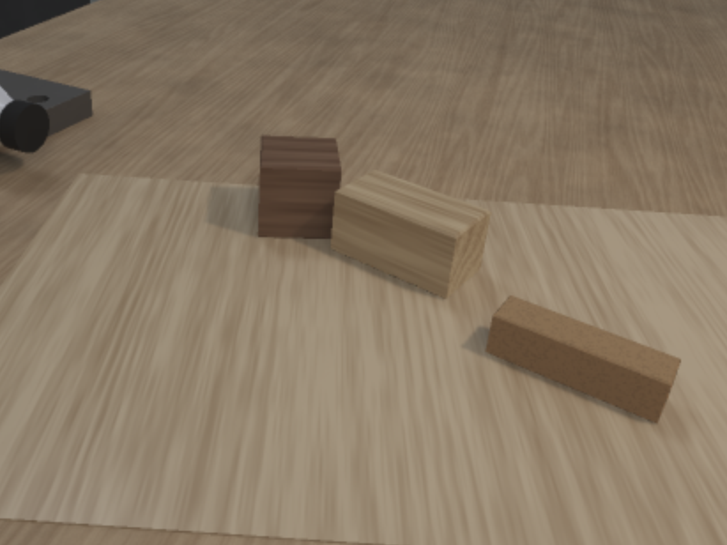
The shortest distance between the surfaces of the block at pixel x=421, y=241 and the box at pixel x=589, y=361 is 0.03 m.
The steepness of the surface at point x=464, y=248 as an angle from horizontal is 90°.
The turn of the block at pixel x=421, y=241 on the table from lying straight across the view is 34°.
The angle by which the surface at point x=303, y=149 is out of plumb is 90°.
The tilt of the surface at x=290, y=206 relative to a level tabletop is 90°.
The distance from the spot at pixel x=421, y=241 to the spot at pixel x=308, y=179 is 0.07 m.
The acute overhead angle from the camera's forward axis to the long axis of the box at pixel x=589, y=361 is 62°.
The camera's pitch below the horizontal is 32°.
